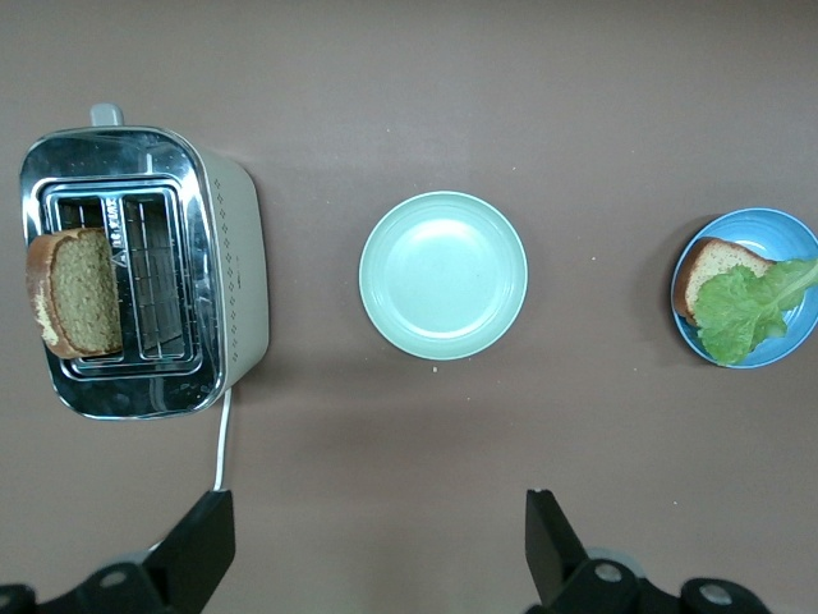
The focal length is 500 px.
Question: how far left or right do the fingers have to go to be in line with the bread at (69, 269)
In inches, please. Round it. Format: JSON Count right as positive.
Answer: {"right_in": -10}

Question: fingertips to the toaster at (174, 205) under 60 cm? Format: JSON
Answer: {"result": true}

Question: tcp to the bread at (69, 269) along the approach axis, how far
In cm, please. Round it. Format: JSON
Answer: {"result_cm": 23}

